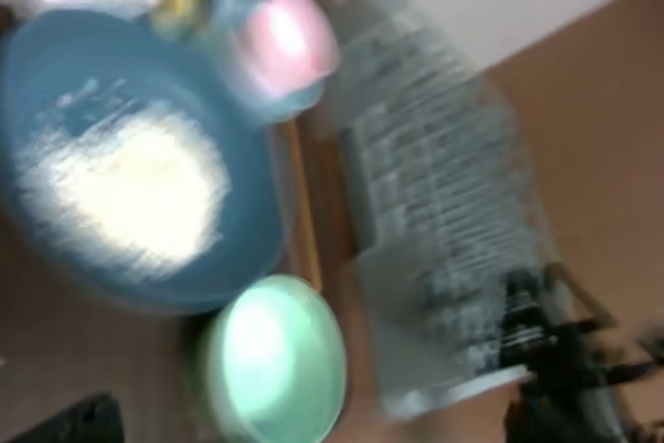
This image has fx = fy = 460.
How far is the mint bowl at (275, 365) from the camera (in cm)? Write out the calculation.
Physical span ~ 11.8 cm
Opposite edges: (207, 411), (341, 336)
Span in the image = sqrt((341 - 207)**2 + (411 - 336)**2) = 154 px
Distance = focal length * physical span / span in the image = 460 * 11.8 / 154 = 35.2 cm
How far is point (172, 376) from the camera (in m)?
0.298
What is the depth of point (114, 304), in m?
0.281
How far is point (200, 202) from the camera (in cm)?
35.1
